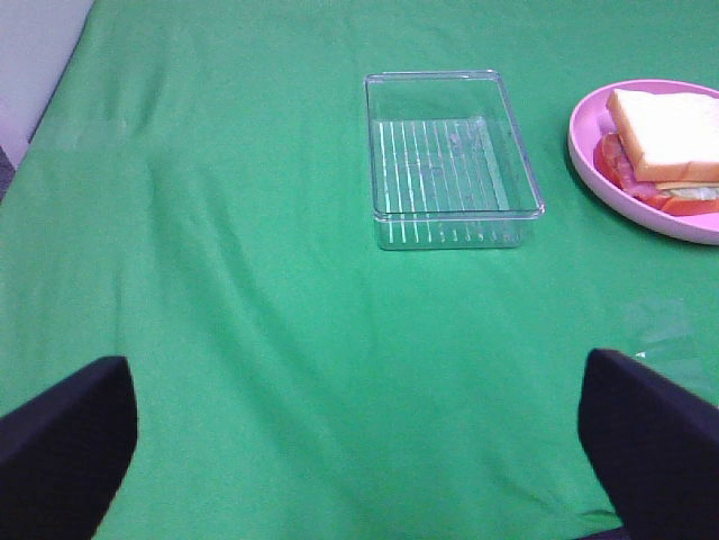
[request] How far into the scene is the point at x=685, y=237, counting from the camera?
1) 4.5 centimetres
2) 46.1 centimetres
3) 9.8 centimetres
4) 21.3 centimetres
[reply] 2
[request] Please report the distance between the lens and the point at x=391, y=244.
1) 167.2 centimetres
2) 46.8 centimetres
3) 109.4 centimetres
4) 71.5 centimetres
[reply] 2
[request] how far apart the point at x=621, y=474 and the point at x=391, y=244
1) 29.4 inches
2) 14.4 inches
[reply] 2
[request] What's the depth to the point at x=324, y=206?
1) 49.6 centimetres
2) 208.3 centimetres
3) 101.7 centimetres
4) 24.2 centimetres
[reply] 1
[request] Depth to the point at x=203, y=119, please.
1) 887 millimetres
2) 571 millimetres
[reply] 2
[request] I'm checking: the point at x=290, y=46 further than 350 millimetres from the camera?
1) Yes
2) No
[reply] 1
